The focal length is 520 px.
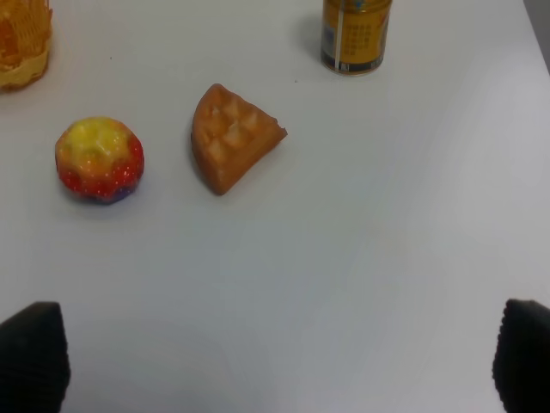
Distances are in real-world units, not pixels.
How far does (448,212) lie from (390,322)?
4.39 inches

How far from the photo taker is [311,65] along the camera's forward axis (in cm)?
53.9

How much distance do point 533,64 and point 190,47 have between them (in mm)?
352

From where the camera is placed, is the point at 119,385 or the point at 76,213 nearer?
the point at 119,385

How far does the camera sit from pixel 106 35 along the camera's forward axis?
57.8 centimetres

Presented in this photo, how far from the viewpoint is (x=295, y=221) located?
42.4cm

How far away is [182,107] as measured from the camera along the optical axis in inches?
19.99

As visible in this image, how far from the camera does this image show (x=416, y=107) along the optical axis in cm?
49.9

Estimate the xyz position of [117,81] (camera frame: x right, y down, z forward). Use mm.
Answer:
(-161, -127, 532)

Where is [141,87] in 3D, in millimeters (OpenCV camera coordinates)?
(-135, -120, 526)

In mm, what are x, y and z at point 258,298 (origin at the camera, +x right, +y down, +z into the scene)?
(-14, 67, 383)

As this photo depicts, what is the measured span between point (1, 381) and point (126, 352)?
0.282m

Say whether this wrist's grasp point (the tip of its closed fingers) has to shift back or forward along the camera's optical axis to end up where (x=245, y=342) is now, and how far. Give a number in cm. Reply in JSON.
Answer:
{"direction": "forward", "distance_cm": 24.2}

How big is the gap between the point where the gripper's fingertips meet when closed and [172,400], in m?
0.249

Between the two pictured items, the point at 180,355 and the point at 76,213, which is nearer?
the point at 180,355

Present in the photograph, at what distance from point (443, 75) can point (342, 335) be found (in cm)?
29.8

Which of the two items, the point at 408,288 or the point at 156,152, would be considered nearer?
the point at 408,288

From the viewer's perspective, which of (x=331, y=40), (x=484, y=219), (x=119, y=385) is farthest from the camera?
(x=331, y=40)

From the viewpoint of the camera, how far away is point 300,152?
1.537 ft

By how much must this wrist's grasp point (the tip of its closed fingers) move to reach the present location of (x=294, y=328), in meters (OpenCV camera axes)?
(0.010, 0.055, 0.248)

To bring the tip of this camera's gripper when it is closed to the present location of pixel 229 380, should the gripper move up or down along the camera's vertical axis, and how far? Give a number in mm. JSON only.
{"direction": "down", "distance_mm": 84}

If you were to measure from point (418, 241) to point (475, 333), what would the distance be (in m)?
0.081

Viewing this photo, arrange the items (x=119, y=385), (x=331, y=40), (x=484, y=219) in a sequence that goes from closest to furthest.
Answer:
(x=119, y=385)
(x=484, y=219)
(x=331, y=40)

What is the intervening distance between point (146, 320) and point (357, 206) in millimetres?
188

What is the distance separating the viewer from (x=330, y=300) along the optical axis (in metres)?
0.380

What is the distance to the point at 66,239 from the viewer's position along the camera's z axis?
1.377 feet

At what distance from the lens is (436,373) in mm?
345
